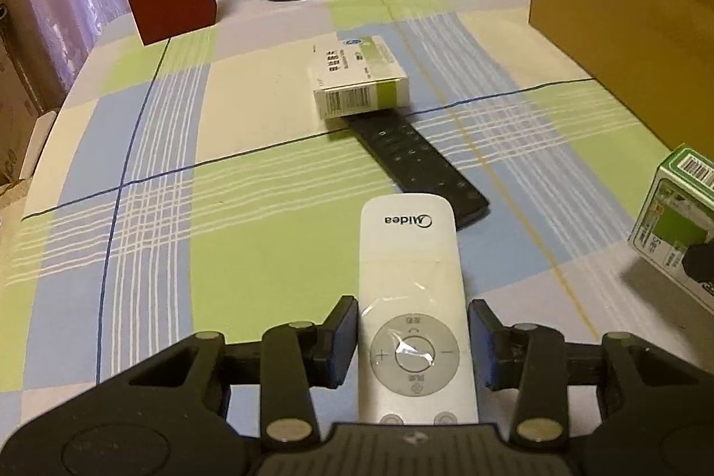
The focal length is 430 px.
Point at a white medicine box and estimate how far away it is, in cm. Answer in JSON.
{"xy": [359, 74], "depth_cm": 31.6}
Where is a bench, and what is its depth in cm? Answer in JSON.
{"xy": [155, 158], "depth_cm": 31.8}
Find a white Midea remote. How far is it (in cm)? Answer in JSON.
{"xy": [411, 291], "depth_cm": 15.6}
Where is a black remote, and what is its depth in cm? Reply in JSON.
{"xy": [420, 161], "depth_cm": 29.2}
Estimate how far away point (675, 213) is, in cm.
17.5
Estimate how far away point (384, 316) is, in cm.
14.9
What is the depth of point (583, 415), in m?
0.185
